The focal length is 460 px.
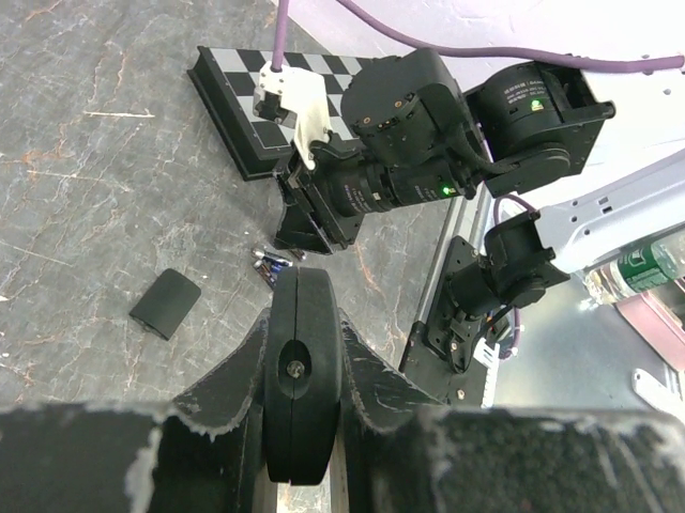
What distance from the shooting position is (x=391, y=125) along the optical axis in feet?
0.964

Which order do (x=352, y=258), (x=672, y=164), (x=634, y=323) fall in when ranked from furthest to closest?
(x=634, y=323)
(x=352, y=258)
(x=672, y=164)

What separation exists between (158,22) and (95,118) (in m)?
0.185

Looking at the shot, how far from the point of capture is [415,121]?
0.297 metres

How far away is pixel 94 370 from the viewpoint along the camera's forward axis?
332mm

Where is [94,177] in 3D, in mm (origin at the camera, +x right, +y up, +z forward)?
(-224, 71, 402)

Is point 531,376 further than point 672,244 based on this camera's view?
No

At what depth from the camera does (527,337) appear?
0.668 m

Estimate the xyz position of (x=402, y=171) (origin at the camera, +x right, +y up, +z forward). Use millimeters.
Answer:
(45, 64, 352)

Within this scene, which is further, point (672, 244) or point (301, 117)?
point (672, 244)

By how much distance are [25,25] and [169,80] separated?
0.470ft

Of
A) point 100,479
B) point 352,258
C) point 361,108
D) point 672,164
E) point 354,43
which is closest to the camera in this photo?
point 100,479

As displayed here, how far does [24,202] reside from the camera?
0.357 meters

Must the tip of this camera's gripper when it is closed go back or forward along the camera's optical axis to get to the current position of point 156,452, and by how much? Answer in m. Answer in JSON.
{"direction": "back", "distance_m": 0.117}

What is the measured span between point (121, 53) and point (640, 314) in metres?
0.906

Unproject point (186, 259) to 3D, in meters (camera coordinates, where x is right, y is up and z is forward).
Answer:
(-0.144, -0.003, 0.419)

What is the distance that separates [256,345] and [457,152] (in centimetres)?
26.4

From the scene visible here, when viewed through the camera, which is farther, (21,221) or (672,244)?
(672,244)

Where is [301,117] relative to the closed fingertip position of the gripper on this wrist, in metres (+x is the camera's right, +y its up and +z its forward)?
(-0.020, 0.127, 0.208)

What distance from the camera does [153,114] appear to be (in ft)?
1.550

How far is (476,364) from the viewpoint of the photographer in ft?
1.899

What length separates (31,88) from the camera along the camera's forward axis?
1.330 feet

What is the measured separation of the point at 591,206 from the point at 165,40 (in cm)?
50.3

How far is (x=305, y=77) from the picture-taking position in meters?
0.361

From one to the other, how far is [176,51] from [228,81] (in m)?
0.090

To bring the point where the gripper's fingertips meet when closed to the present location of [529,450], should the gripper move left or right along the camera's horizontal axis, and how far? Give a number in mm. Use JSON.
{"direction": "right", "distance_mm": 26}

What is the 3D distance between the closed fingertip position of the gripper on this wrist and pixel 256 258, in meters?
0.325
